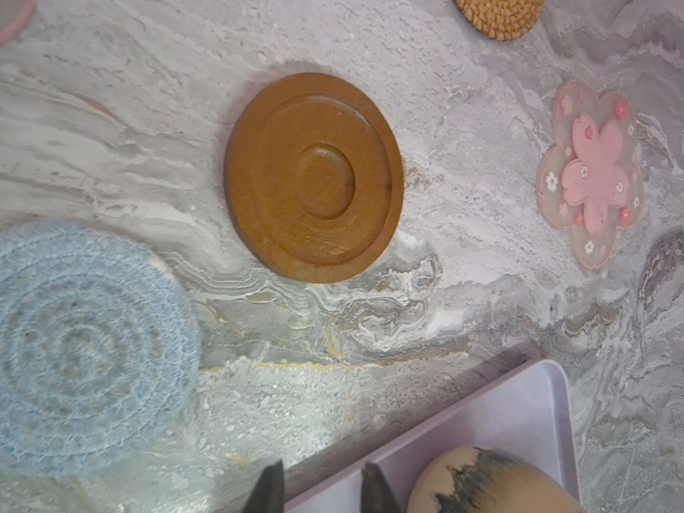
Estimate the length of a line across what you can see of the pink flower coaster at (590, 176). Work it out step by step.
Actual size ≈ 14.8 cm
Edge pixels: (576, 258), (613, 92)
Size in the image = √((613 - 576)² + (258 - 92)²) = 170 px
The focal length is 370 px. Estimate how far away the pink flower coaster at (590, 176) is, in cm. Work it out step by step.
Distance = focal length × actual size / size in the image = 370 × 14.8 / 170 = 32.2 cm
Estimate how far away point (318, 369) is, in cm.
22.4
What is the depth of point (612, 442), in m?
0.368
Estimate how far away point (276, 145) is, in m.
0.198
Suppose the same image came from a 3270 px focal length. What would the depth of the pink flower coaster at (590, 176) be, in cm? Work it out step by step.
Distance = focal length × actual size / size in the image = 3270 × 14.8 / 170 = 284.7 cm
